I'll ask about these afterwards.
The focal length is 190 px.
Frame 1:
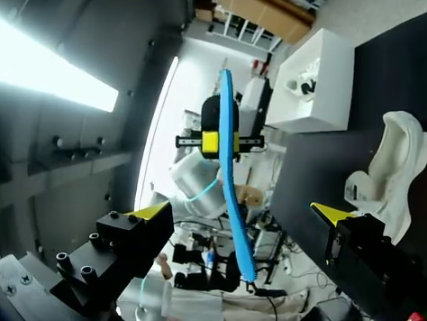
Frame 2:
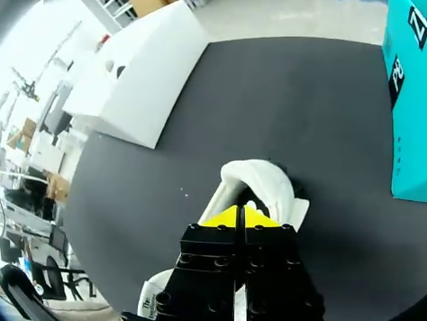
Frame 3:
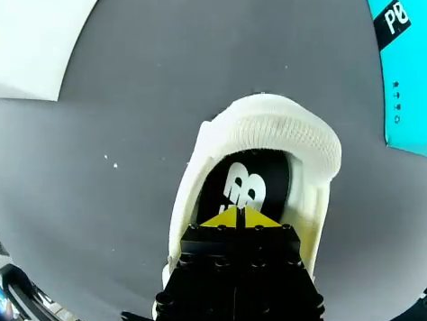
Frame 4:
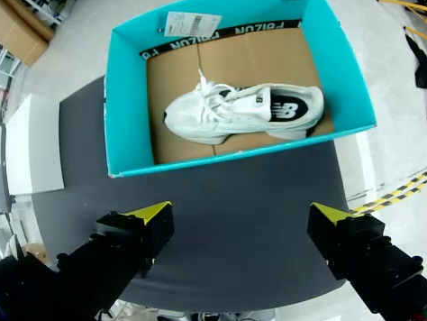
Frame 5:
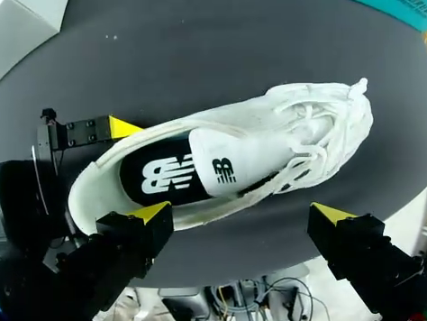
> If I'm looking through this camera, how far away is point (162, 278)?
0.23 m
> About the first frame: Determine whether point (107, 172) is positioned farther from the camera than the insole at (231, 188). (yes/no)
Yes
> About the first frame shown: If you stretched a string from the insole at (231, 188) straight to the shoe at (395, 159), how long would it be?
0.33 m
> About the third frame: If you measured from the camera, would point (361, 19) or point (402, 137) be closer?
Point (402, 137)
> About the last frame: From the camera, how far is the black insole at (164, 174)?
0.16 m
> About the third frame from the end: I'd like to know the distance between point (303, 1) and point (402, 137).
0.20 m
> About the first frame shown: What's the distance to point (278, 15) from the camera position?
2.39 m
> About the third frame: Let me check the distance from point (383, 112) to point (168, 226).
0.27 m
